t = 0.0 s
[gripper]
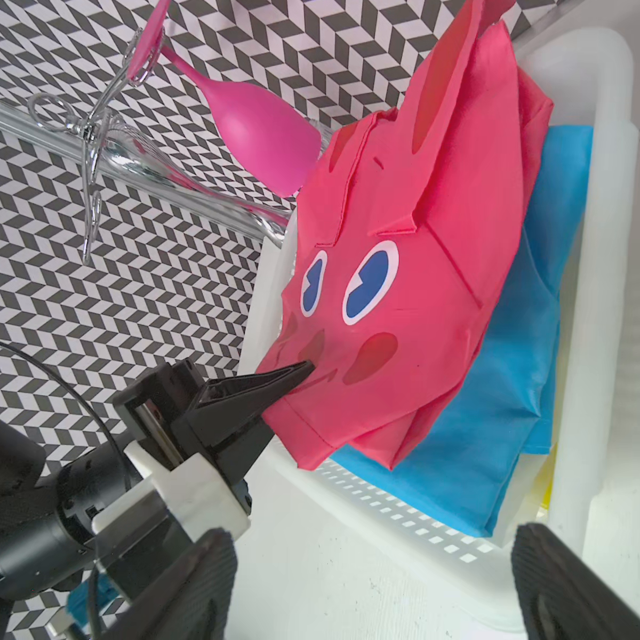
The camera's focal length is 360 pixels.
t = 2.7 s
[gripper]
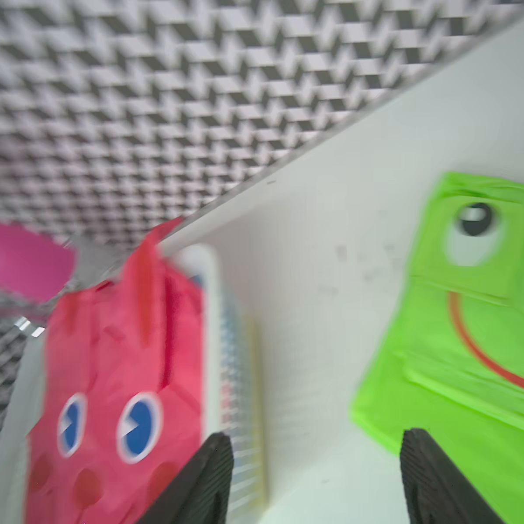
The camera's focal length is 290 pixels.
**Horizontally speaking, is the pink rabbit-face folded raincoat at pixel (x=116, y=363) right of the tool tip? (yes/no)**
No

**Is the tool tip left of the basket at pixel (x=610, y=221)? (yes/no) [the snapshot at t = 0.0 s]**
Yes

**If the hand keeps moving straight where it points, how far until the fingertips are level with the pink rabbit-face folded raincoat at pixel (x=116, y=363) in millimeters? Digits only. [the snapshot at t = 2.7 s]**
149

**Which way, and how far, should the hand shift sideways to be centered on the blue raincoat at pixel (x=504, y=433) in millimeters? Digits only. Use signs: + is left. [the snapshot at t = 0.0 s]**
-81

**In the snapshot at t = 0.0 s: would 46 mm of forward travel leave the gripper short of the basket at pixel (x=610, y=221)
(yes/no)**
Yes

